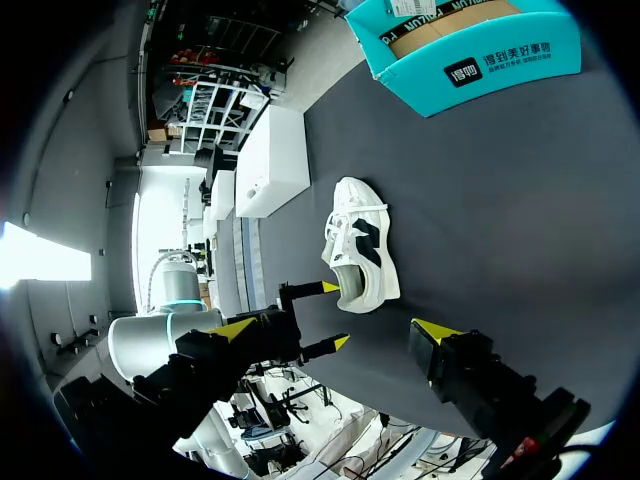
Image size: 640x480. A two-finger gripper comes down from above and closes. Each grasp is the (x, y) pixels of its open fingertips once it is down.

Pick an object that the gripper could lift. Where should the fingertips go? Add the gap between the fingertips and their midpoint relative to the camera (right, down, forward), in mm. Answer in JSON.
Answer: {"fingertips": [[296, 273], [302, 305]], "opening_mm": 53, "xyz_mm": [-58, 70, 331]}

